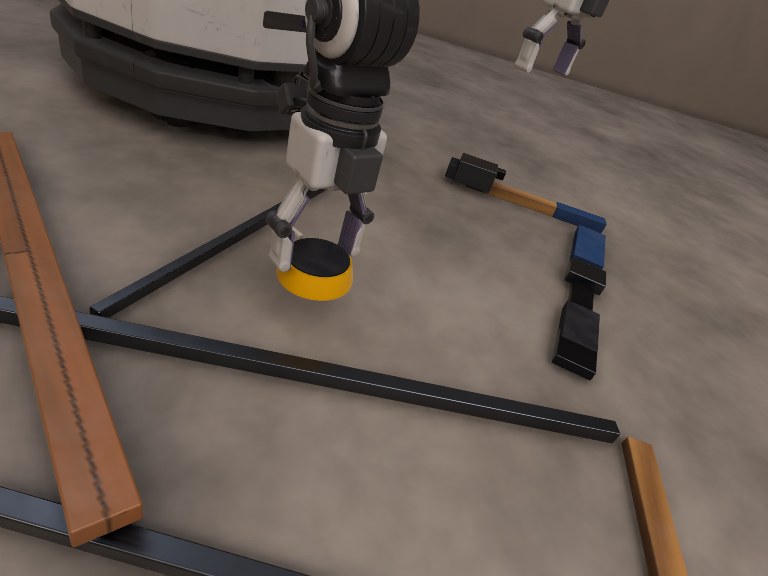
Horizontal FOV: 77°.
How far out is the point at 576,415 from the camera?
50.9 cm

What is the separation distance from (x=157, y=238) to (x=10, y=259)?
15.8 centimetres

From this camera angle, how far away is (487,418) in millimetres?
497

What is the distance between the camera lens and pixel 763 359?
729mm

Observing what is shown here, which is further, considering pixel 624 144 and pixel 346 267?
pixel 624 144

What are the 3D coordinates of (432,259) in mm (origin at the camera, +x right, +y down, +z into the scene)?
(72, -42, 716)

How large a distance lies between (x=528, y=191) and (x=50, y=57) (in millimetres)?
995

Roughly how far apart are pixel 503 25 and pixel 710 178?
1196 mm

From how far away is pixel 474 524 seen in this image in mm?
404

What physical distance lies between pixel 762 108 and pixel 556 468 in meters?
2.664

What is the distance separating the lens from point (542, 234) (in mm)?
879

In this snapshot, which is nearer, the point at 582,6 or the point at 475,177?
the point at 582,6

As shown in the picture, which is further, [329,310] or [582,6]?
[582,6]

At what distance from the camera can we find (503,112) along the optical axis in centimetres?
149.9

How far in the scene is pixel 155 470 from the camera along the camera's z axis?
0.373 meters

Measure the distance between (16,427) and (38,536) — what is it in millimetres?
97

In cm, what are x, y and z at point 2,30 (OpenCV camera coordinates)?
(-78.5, -53.0, 99.7)

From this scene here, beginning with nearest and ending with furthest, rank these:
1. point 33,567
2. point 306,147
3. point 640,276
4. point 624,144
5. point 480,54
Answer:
point 33,567, point 306,147, point 640,276, point 624,144, point 480,54

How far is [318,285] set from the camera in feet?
1.554

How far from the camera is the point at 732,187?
1481mm

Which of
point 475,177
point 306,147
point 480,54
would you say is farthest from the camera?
point 480,54

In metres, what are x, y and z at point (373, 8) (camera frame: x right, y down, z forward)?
(-0.007, -0.191, 0.332)

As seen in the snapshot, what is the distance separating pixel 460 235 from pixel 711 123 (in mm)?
2224
